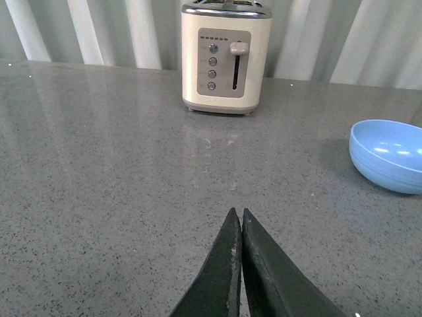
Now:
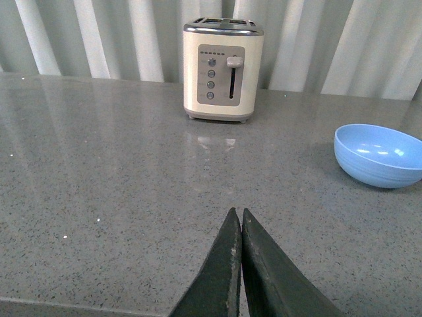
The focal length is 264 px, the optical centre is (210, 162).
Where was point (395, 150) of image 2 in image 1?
[417, 150]
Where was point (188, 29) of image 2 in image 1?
[187, 10]
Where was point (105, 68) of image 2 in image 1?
[98, 53]
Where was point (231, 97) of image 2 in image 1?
[234, 87]
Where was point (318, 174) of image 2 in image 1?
[331, 176]
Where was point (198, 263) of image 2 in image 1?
hidden
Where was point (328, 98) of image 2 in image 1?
[338, 87]
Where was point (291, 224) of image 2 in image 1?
[303, 237]
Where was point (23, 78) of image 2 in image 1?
[9, 65]
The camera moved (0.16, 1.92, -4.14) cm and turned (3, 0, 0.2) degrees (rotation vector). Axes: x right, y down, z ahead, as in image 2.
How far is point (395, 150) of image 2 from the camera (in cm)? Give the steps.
In image 1: (417, 150)
Lens distortion: small
Corrected for the turn = (417, 150) rotated by (-3, 0, -0.2) degrees = (417, 163)
Parallax in x = 417 − 395 = 22 px
Pixels from centre = 417 − 210 = 207 px
Depth = (focal length × move right − pixels from centre × move ahead) / parallax = (264 × 0.16 − 207 × (-4.14)) / 22 = (42.24 − (-856.98)) / 22 = 899.22 / 22 = 40.9 cm
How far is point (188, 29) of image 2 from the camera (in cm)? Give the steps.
In image 1: (187, 10)
Lens distortion: small
Corrected for the turn = (187, 10) rotated by (-3, 0, -0.2) degrees = (187, 28)
Parallax in x = 187 − 188 = -1 px, too small to triangulate
Depth by eye ≈ 46.6 cm
